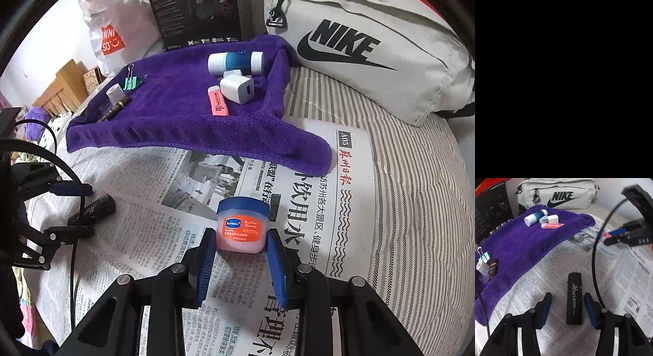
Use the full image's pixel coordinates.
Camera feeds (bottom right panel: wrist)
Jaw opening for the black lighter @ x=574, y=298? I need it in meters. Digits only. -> 0.021
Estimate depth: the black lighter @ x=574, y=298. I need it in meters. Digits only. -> 0.110
